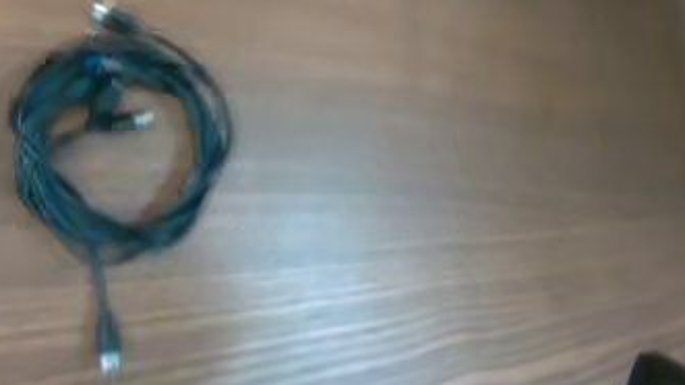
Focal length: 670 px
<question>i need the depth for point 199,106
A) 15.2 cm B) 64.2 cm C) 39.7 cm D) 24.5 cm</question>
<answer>C) 39.7 cm</answer>
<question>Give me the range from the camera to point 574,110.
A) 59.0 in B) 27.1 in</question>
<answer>B) 27.1 in</answer>
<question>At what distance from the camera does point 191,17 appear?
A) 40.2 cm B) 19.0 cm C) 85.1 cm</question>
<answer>A) 40.2 cm</answer>
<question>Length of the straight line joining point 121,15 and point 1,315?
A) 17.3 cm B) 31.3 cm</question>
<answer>A) 17.3 cm</answer>
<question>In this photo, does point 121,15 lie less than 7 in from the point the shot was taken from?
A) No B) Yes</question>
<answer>A) No</answer>
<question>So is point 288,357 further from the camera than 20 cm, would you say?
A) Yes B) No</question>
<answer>A) Yes</answer>
